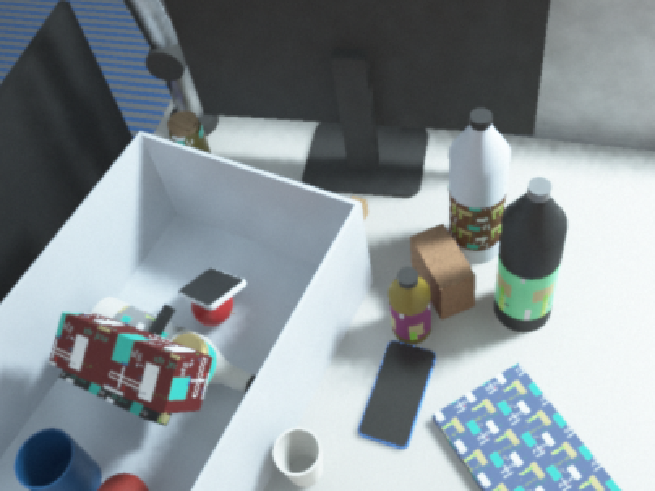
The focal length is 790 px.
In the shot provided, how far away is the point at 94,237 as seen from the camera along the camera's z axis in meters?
1.248

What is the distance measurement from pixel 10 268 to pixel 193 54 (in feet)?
1.742

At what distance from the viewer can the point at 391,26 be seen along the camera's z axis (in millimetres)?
1185

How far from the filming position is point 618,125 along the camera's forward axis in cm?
139.4

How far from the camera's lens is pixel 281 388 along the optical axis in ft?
3.541

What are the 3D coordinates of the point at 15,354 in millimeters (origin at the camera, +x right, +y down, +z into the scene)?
(-461, 160, 1168)

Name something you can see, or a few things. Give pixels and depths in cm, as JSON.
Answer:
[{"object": "phone", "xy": [211, 289], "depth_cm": 122.1}, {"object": "box", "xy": [132, 362], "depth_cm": 100.3}, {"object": "bottle", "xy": [410, 307], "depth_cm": 115.5}, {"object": "mug", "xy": [47, 465], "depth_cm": 117.6}]

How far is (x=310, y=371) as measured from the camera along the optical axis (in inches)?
46.06

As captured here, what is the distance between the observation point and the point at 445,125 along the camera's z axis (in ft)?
4.411

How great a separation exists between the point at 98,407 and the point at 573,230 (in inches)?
32.41

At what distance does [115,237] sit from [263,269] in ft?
0.828

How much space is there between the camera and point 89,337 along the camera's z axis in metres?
1.043

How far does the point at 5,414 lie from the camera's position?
119.4 cm

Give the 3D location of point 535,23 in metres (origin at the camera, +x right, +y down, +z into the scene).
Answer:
(0.302, -0.322, 1.128)
